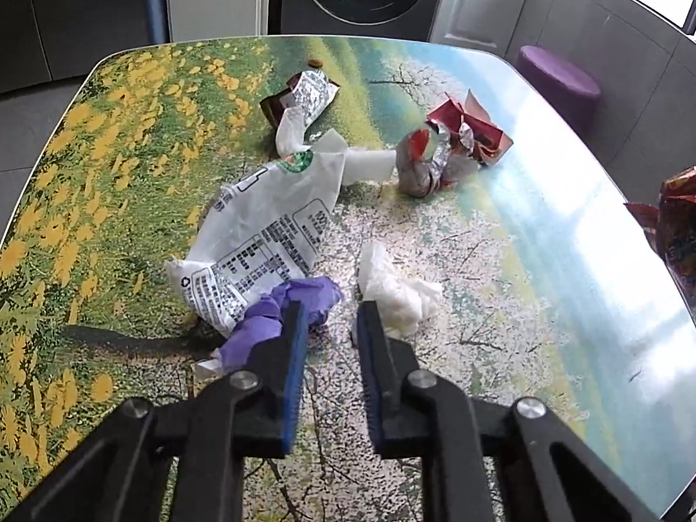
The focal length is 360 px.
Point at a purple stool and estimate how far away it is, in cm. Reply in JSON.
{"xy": [569, 88], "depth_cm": 82.1}
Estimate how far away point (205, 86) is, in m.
0.328
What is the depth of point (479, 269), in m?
0.220
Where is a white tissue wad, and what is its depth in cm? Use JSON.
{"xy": [406, 302], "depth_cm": 17.0}
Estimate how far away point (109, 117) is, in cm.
28.8
